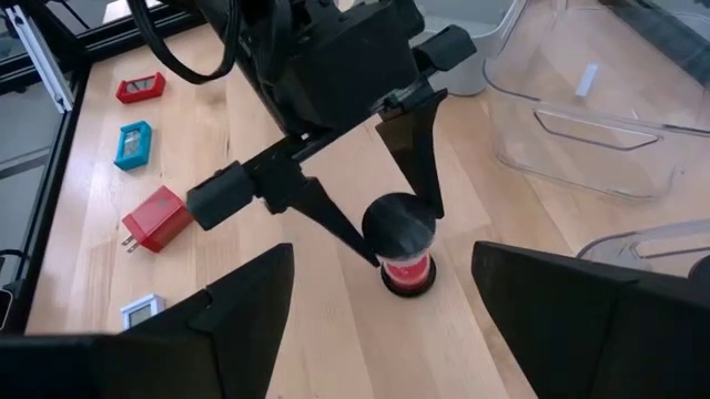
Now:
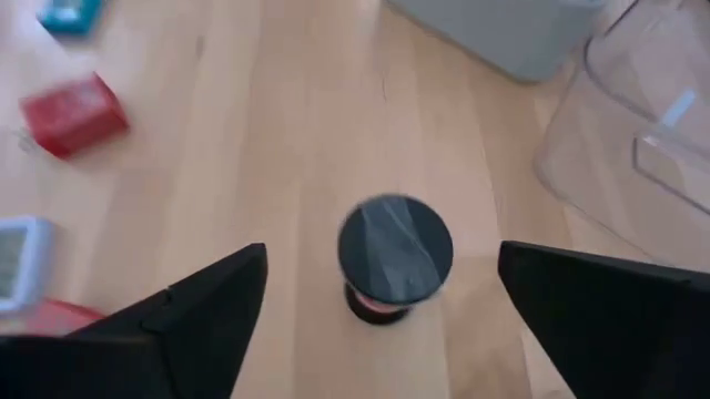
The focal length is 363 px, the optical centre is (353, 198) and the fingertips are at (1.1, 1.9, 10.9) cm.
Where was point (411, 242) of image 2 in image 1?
[408, 219]
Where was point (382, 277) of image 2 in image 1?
[395, 244]
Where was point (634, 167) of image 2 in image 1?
[549, 132]
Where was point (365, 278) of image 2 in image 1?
[385, 247]
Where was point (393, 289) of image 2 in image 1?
[405, 248]
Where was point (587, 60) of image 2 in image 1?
[486, 75]
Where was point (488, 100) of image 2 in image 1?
[447, 115]
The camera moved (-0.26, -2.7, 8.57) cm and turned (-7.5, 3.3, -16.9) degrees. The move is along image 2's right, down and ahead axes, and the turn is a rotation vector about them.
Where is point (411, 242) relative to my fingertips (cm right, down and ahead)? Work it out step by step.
Match in image 1: (408, 219)
Lens distortion: small
With the camera's turn undone = (408, 219) rotated by (7.5, -3.3, 16.9) degrees = (386, 184)
Parallax in y = 184 - 242 = -58 px
Pixels from centre = 184 - 198 = -14 px
Depth = (focal length * move down - pixels from centre * move ahead) / parallax = (363 * (-2.7) - (-14) * 8.57) / (-58) = (-980.1 - (-119.98)) / (-58) = -860.12 / (-58) = 14.8 cm
Right of the camera = (x - centre x) * depth / focal length = (411 - 353) * 14.8 / 363 = 2.4 cm
Down from the camera = (y - centre y) * depth / focal length = (242 - 198) * 14.8 / 363 = 1.8 cm
Offset = (right, down, depth) - fingertips = (2.4, 1.8, 14.8) - (1.1, 1.9, 10.9) = (1.3, -0.1, 3.9) cm
Between the fingers? no
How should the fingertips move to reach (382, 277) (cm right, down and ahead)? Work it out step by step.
Match in image 1: (395, 244)
Lens distortion: small
With the camera's turn undone = (395, 244) rotated by (7.5, -3.3, 16.9) degrees = (366, 204)
Parallax in y = 204 - 277 = -73 px
Pixels from centre = 204 - 198 = 6 px
Depth = (focal length * move down - pixels from centre * move ahead) / parallax = (363 * (-2.7) - 6 * 8.57) / (-73) = (-980.1 - 51.42) / (-73) = -1031.52 / (-73) = 14.1 cm
Right of the camera = (x - centre x) * depth / focal length = (382 - 353) * 14.1 / 363 = 1.1 cm
Down from the camera = (y - centre y) * depth / focal length = (277 - 198) * 14.1 / 363 = 3.1 cm
Offset = (right, down, depth) - fingertips = (1.1, 3.1, 14.1) - (1.1, 1.9, 10.9) = (0.0, 1.2, 3.2) cm
Between the fingers? no
